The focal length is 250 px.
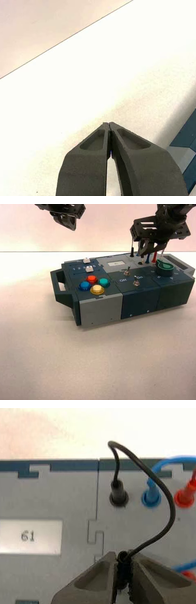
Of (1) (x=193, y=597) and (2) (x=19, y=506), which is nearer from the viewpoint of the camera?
(1) (x=193, y=597)

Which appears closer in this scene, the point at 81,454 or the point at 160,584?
the point at 160,584

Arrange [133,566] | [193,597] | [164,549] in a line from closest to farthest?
[193,597] < [133,566] < [164,549]

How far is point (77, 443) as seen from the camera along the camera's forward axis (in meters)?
0.30

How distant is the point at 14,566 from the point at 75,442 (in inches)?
6.77

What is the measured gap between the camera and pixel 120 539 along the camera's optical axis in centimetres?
17.9

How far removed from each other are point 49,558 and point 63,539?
17 mm

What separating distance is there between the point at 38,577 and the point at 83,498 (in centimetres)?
6.6

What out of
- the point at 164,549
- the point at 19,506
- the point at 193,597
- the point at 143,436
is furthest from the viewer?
the point at 143,436

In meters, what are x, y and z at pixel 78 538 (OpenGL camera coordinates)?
(-0.014, -0.023, -0.183)

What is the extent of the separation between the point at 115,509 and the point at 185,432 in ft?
0.54

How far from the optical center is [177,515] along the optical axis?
17.8cm

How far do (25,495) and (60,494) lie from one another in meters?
0.03

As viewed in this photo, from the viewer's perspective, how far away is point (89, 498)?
18.9 centimetres

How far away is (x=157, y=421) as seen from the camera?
0.975 feet

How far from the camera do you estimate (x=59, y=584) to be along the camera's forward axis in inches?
6.95

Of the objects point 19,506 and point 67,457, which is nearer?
point 19,506

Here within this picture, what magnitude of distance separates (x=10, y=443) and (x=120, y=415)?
0.448ft

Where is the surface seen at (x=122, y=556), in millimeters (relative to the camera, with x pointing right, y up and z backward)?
(14, -29, -142)

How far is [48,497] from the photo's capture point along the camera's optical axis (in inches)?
7.64

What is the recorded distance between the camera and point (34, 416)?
0.32 metres

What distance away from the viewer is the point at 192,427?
0.29m

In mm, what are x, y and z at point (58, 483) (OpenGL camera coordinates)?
(-30, 17, -195)
